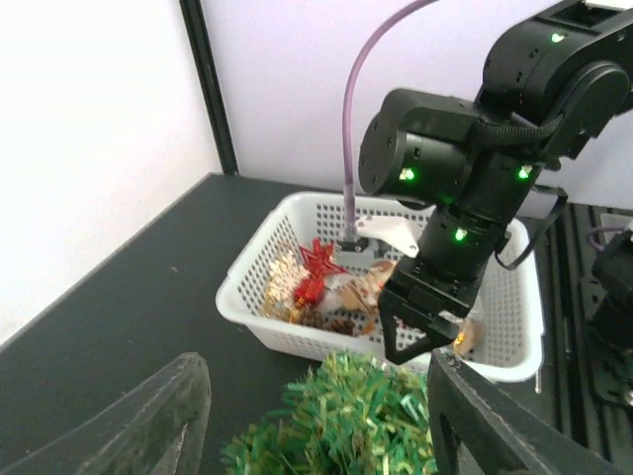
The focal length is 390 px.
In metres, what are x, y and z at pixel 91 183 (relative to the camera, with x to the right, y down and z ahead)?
(-0.376, -0.094, 0.641)

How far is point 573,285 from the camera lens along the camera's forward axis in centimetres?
55.1

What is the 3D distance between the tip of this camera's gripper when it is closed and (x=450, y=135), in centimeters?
19.4

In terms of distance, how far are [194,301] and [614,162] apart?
2.394ft

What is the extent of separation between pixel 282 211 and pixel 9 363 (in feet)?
1.43

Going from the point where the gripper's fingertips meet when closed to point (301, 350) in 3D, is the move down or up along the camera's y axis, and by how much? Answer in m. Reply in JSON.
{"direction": "down", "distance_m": 0.102}

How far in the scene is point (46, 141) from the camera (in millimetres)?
562

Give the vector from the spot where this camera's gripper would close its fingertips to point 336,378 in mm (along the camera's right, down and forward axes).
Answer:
(8, 32, 86)

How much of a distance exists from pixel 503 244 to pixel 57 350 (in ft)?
1.93

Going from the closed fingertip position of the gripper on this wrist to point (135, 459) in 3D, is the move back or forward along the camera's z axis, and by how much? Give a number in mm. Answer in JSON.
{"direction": "back", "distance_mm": 36}

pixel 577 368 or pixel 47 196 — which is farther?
pixel 47 196

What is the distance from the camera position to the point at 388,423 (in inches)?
6.60

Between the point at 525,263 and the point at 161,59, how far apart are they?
706 millimetres

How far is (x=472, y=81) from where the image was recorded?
656mm

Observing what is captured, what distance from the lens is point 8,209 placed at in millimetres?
532

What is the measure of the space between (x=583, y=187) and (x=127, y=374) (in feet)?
2.62

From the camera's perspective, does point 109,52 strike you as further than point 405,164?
Yes

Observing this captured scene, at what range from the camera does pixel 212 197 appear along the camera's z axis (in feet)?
2.75

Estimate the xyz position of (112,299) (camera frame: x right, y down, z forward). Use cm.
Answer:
(-32.9, 9.5, 61.7)

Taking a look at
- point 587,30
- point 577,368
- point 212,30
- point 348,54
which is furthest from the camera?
point 212,30

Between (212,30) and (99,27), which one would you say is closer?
(99,27)

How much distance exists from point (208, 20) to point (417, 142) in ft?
2.33

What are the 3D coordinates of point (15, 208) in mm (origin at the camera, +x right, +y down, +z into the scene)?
(-425, -45, 540)

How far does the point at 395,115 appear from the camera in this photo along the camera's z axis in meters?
0.24

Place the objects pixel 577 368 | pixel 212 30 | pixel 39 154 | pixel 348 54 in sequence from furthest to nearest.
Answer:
pixel 212 30 → pixel 348 54 → pixel 39 154 → pixel 577 368

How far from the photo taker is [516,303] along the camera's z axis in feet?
1.42

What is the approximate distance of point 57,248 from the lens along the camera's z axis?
608mm
